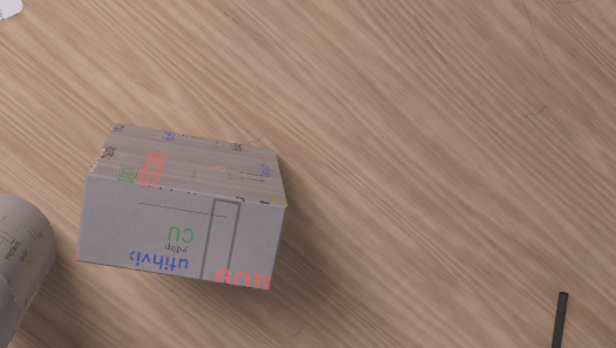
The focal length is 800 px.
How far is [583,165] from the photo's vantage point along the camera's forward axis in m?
0.36

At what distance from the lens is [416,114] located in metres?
0.34

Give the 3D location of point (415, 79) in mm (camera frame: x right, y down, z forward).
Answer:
(45, -39, 340)

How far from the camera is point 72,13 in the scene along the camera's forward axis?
319 mm

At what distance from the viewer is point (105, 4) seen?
12.58 inches

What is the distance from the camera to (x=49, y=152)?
1.094 feet

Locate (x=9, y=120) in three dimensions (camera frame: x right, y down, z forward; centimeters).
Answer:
(-12.4, -2.2, 32.8)

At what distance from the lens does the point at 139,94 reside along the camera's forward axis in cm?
33.0

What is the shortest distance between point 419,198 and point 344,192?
33 millimetres

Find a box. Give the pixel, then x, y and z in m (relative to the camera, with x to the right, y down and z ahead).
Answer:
(183, 207), at (-0.041, 0.011, 0.264)

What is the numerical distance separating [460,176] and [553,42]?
67 mm

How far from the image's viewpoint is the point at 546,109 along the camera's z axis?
34.9 centimetres

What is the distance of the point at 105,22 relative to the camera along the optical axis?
0.32m
